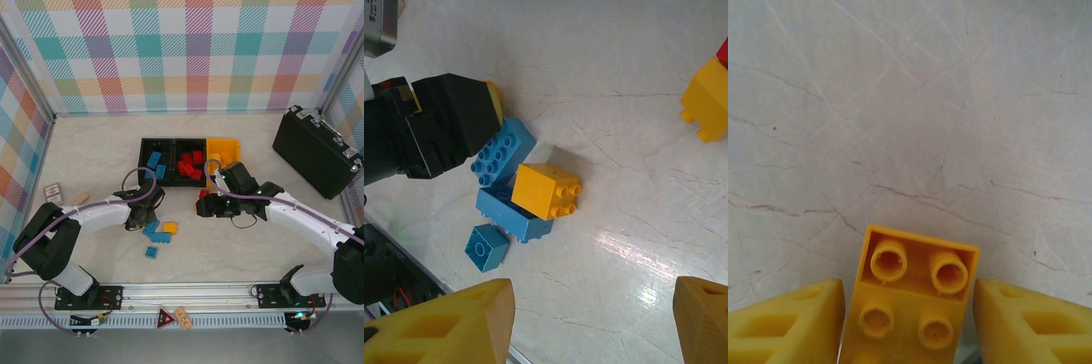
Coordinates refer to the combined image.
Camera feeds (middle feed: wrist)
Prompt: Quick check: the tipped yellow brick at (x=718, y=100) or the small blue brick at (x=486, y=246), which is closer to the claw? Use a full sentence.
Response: Between the tipped yellow brick at (x=718, y=100) and the small blue brick at (x=486, y=246), my fingertips are closest to the tipped yellow brick.

